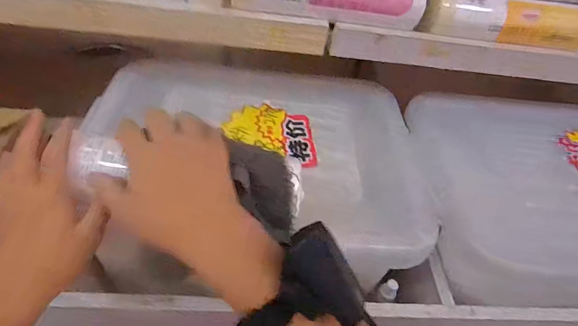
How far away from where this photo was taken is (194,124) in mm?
333

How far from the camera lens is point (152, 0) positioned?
1.379 feet

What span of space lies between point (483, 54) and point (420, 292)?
1.037ft

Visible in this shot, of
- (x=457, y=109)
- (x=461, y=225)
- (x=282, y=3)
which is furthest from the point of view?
(x=457, y=109)

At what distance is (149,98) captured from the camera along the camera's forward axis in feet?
1.643

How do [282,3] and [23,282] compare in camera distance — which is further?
[282,3]

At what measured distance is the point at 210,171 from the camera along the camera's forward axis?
301 millimetres

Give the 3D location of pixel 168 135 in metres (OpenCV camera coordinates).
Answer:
(-0.101, -0.024, 0.303)

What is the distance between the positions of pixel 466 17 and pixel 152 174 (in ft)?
1.339

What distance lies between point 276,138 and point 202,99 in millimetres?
129

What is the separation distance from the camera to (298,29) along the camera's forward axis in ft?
1.459

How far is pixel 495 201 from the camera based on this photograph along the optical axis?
0.481m

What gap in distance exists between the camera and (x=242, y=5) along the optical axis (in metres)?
0.421

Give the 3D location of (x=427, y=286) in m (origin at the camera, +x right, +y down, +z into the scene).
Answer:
(0.174, 0.154, 0.469)

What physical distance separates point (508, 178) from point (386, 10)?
0.266 metres

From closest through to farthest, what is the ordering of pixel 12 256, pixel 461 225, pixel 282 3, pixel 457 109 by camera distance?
pixel 12 256 < pixel 282 3 < pixel 461 225 < pixel 457 109

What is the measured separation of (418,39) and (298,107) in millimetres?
182

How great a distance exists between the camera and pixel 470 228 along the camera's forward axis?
480 millimetres

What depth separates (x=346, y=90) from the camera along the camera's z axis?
1.819ft

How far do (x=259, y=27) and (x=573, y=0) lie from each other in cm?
41.0

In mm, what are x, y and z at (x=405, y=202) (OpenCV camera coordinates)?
(136, 45, 432)

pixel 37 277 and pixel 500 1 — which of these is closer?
pixel 37 277

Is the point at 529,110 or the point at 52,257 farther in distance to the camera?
the point at 529,110
